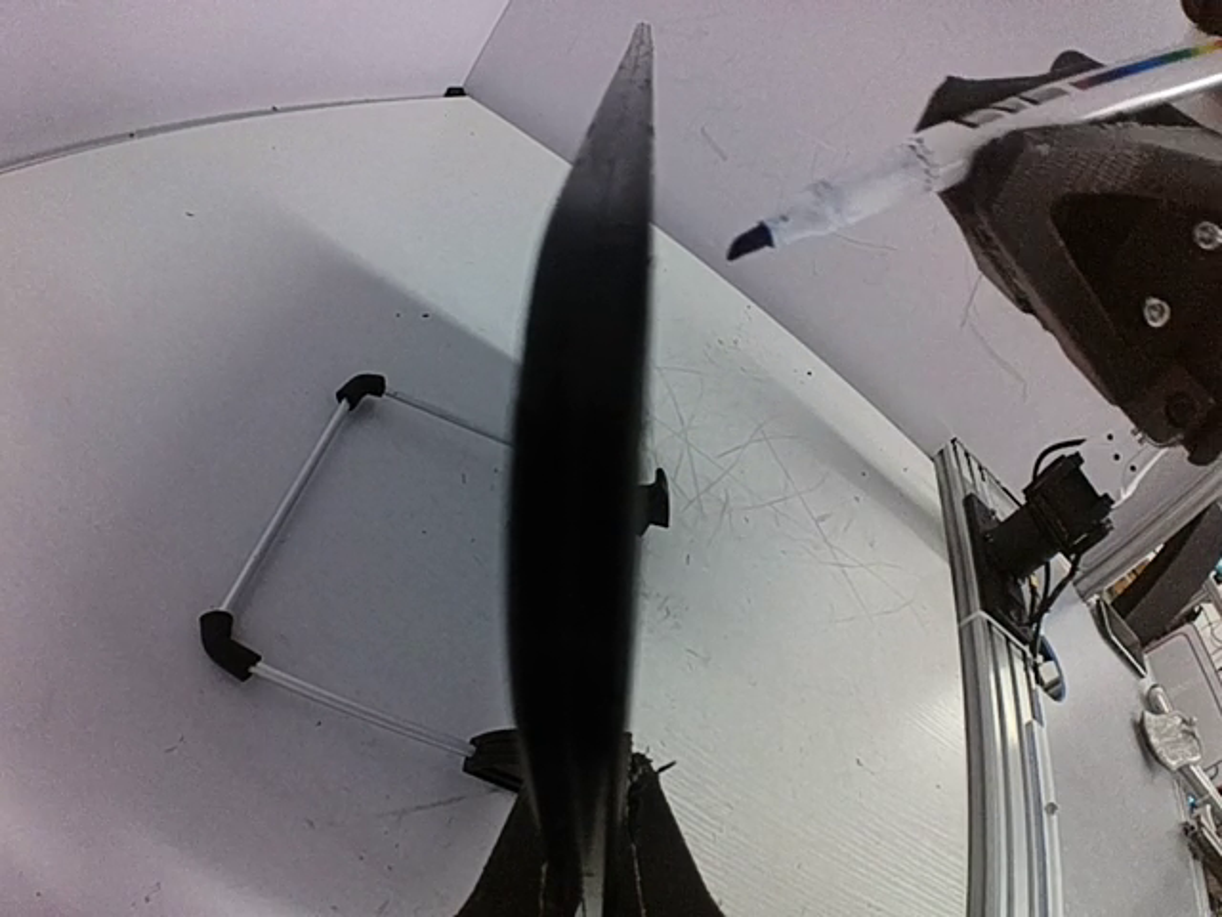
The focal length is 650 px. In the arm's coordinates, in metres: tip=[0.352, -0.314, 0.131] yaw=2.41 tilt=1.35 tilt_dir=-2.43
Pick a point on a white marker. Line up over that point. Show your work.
White marker: pixel (930, 161)
Spot straight below the gripper: (394, 885)
Offset right in the image ≈ 0.007 m
Offset up in the image ≈ 0.058 m
Image right, in the arm's axes = (cos(yaw), sin(yaw)) = (cos(2.41), sin(2.41)) = (-0.744, 0.668)
Image up, in the arm's axes = (-sin(yaw), cos(yaw)) = (-0.668, -0.744)
Move = offset right × image right + offset up × image up = 0.007 × (-0.744, 0.668) + 0.058 × (-0.668, -0.744) = (-0.044, -0.038) m
Goal = tip + move = (0.352, -0.314) + (-0.044, -0.038) = (0.308, -0.352) m
Distance to move = √((-0.044)² + (-0.038)²) = 0.058 m
Lined up already (within 0.02 m)? 0.058 ≥ 0.02, so no
